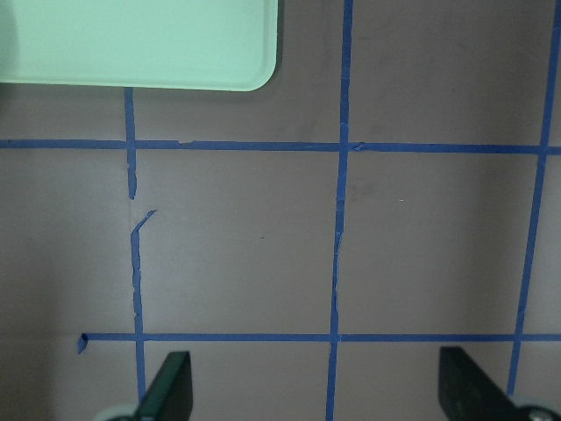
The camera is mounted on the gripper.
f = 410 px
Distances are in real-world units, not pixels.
**Question:** If I drew a straight line from the spot at pixel (88, 110) to the spot at pixel (5, 339), how long would it be?
**Answer:** Best guess: 30.9 cm.

**Question:** If I drew a straight line from the spot at pixel (64, 374) to the spot at pixel (93, 66), how long would it be?
**Answer:** Best guess: 38.2 cm.

**Question:** If I drew a straight line from the spot at pixel (107, 346) to the spot at pixel (86, 311), how long would it be?
**Answer:** Best guess: 5.2 cm.

**Question:** Checking: how far is the spot at pixel (107, 346) from my camera right now?
**Answer:** That's 51.4 cm.

**Question:** Range to the spot at pixel (86, 311)?
**Answer:** Roughly 50.4 cm from the viewpoint.

